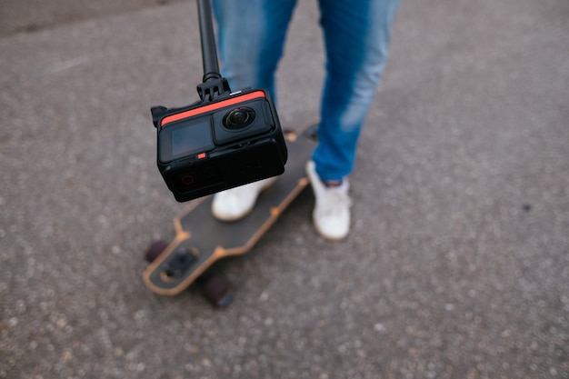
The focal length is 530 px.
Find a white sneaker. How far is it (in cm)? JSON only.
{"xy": [330, 206], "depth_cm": 159.9}
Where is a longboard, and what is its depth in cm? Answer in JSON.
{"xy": [221, 234], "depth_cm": 154.0}
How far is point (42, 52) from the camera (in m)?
2.171
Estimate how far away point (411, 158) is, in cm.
181.7
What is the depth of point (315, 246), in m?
1.583
